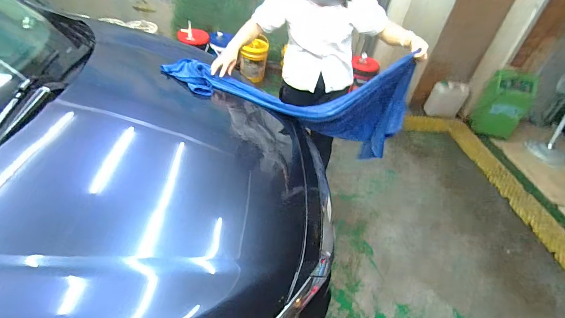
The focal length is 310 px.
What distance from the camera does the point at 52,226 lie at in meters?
1.91

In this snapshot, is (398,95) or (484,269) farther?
(484,269)

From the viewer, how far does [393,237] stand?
5.876 feet

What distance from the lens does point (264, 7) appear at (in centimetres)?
137.7

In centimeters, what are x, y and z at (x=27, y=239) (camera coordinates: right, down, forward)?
(-152.2, 48.0, 184.3)

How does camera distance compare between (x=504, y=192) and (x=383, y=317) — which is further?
(x=504, y=192)

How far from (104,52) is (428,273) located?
2396 millimetres

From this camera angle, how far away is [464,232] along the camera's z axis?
195.9 centimetres

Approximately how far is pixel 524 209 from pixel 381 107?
1625 millimetres

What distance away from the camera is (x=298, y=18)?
4.520 feet

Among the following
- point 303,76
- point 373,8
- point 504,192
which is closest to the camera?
point 373,8

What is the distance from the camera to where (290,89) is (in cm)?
159.9

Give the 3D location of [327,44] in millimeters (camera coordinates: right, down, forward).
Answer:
(205, -523, 1414)

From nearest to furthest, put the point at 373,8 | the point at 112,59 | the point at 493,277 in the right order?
the point at 373,8, the point at 493,277, the point at 112,59

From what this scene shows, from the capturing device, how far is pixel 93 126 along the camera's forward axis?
2.04m

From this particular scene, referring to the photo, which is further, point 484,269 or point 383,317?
point 484,269

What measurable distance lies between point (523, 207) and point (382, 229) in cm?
124.1

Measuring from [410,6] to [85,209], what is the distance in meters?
2.86

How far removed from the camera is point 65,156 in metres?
1.93

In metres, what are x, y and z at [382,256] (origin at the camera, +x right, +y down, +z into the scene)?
(0.571, 0.552, 1.762)

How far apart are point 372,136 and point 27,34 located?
1.54 meters

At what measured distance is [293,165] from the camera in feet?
4.40

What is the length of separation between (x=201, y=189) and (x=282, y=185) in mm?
1007
